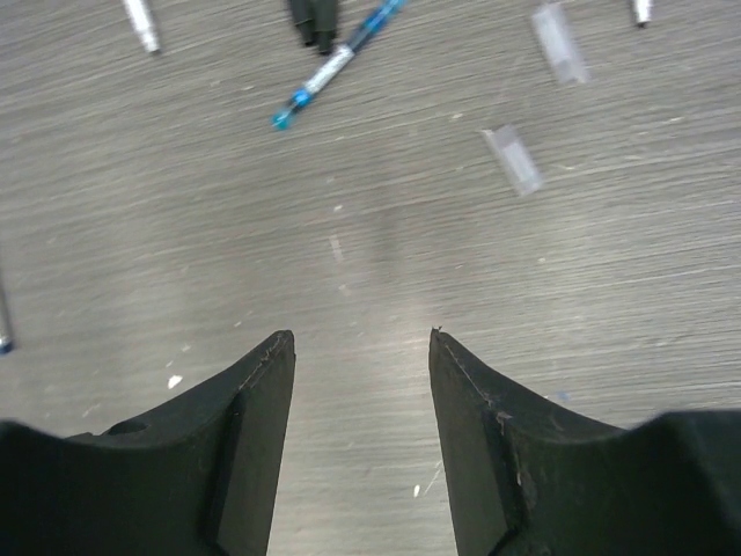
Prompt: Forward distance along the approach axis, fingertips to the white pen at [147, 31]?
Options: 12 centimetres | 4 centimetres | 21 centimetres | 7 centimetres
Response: 21 centimetres

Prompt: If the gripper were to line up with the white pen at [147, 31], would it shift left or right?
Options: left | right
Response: left

